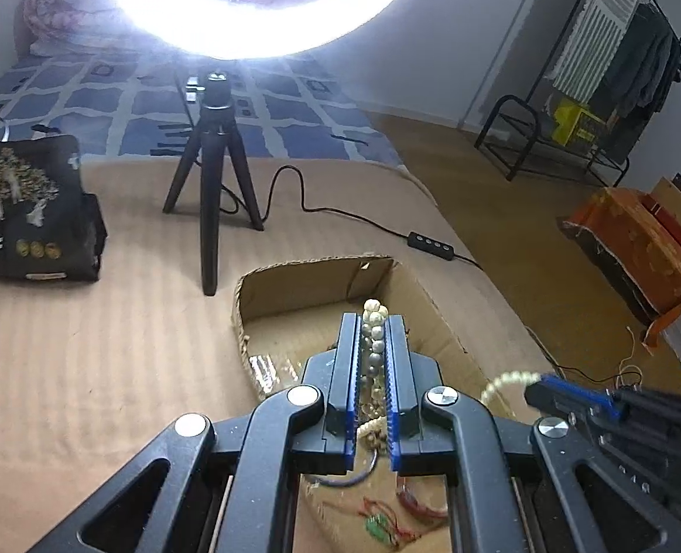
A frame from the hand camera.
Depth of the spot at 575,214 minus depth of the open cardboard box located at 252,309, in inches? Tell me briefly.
Just about 42.7 inches.
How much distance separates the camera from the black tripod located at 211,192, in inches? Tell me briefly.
Depth: 12.0 inches.
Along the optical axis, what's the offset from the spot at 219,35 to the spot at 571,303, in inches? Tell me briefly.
Something like 34.7 inches.
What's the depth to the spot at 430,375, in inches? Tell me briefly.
Around 3.6 inches.
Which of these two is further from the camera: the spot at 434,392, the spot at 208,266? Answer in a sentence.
The spot at 208,266 is the farther one.
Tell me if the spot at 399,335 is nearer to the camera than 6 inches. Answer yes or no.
Yes.
